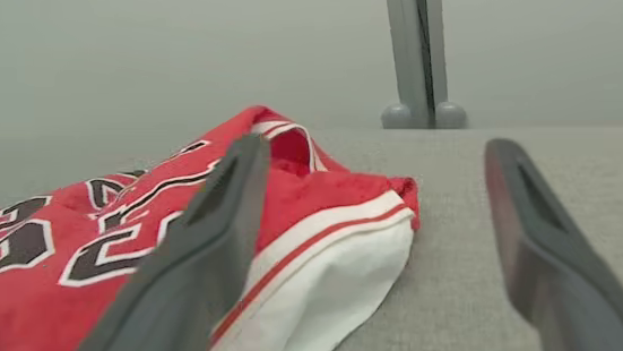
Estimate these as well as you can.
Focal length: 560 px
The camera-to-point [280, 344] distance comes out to 23.8 cm.
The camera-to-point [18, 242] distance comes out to 21.4 cm.
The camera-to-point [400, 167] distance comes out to 36.3 cm.
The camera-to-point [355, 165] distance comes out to 37.7 cm.
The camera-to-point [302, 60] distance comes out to 70.7 cm.
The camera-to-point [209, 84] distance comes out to 77.2 cm.
